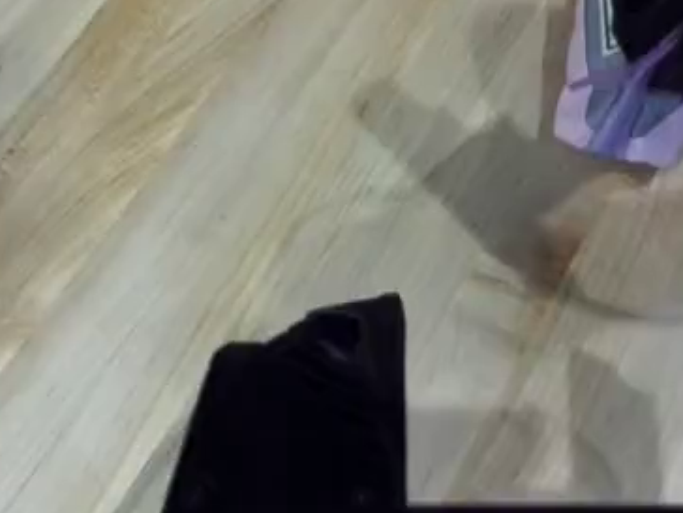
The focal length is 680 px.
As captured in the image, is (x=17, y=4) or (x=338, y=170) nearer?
(x=338, y=170)

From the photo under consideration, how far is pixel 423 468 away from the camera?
0.339 meters

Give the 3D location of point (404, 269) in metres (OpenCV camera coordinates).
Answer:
(0.034, 0.007, 0.369)

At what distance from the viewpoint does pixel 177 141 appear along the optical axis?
0.401 m

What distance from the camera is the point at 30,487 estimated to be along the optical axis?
1.158 feet

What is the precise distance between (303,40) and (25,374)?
24.1 centimetres

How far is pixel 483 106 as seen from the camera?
392mm

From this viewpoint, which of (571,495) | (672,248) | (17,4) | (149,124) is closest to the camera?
(571,495)

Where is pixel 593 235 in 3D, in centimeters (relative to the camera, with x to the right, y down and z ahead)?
(13.9, -1.1, 36.5)

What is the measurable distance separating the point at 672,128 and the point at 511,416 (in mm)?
173

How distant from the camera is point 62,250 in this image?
38.8 cm

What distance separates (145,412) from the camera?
0.359 metres

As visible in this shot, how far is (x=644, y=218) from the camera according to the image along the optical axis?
36.5cm

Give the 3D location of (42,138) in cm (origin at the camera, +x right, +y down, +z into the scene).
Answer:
(-17.0, -6.8, 40.9)

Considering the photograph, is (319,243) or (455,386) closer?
(455,386)

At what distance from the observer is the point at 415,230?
1.229ft

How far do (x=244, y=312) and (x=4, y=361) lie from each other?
126 millimetres

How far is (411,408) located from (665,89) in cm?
19.7

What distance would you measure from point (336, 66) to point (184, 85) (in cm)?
9.0

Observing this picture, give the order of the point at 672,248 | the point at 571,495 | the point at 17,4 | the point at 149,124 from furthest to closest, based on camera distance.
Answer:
the point at 17,4 → the point at 149,124 → the point at 672,248 → the point at 571,495

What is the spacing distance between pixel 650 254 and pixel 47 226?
1.086 feet

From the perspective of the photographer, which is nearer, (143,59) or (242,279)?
(242,279)

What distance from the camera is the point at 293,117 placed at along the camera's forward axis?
400 mm
